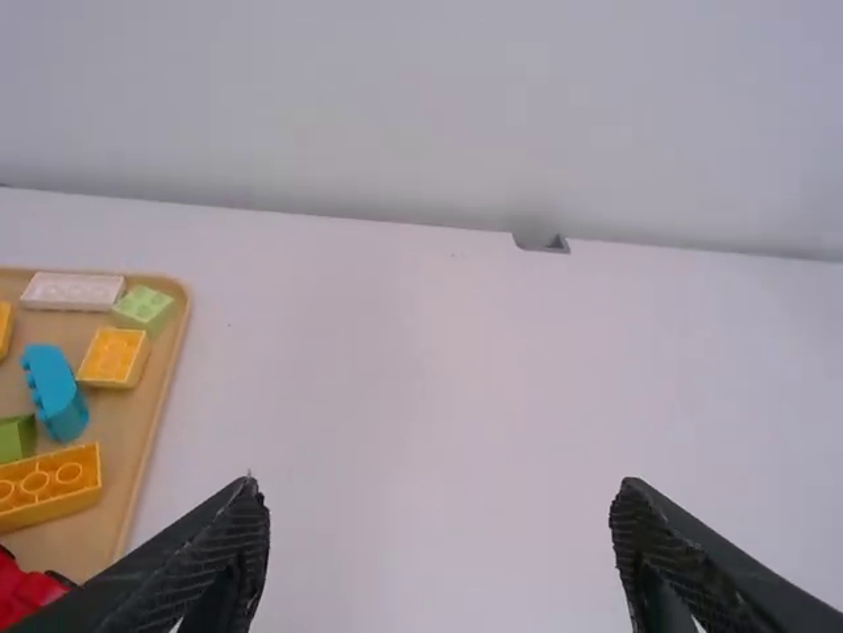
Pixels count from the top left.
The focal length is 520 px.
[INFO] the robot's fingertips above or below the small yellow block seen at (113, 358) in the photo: Below.
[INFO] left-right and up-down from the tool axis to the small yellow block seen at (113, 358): 8.7in to the left, 4.2in down.
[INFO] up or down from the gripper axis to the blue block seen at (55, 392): Down.
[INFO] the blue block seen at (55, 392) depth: 12.4in.
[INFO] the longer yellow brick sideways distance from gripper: 8.6in to the left.
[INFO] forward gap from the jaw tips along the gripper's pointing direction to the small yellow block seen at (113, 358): 9.3in.
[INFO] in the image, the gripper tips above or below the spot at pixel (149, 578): Above.
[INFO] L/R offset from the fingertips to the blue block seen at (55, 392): 9.2in to the left.
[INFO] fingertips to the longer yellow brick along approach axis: 5.9in.
